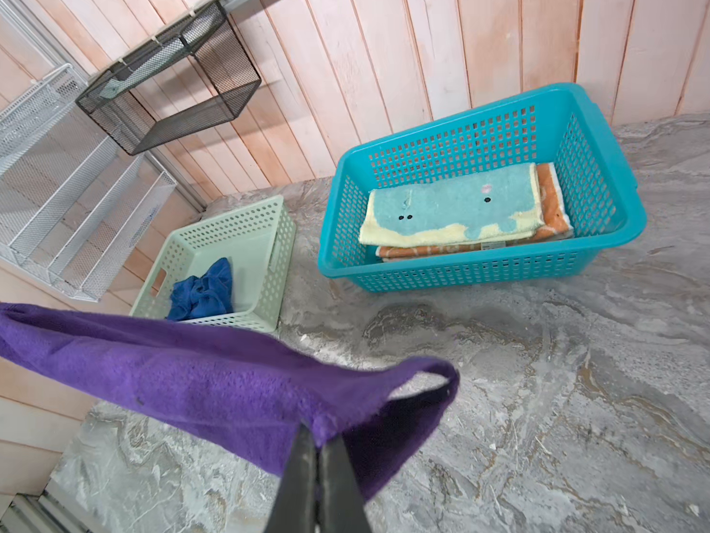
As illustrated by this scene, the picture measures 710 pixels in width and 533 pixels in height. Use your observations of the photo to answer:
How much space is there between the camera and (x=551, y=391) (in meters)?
0.377

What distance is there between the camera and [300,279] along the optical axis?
60.9 cm

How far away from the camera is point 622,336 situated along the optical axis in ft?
1.252

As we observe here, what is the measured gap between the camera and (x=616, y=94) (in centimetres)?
51.2

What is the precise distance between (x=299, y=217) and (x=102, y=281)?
0.430 meters

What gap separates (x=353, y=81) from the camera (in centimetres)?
57.7

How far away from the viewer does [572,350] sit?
0.390 meters

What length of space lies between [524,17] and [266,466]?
0.581 meters

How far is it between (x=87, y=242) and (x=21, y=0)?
1.559ft

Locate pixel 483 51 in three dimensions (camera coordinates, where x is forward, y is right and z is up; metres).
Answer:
(0.501, 0.190, 0.303)

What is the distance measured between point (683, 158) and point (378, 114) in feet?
1.401

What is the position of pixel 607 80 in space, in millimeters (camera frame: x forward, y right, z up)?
(500, 356, 250)

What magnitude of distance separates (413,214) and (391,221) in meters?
0.038

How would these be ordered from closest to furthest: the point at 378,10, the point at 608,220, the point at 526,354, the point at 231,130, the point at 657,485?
the point at 657,485
the point at 608,220
the point at 526,354
the point at 378,10
the point at 231,130

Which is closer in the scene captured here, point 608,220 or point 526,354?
point 608,220

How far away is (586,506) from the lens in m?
0.323

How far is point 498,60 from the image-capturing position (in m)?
0.507

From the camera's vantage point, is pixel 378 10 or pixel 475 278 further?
pixel 378 10

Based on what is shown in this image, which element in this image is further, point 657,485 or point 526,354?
point 526,354

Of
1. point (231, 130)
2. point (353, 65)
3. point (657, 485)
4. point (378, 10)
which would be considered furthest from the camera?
point (231, 130)

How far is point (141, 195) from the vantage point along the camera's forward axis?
743 millimetres

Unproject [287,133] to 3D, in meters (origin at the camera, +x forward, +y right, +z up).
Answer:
(0.694, -0.153, 0.276)

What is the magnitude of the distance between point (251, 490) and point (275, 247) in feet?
1.132
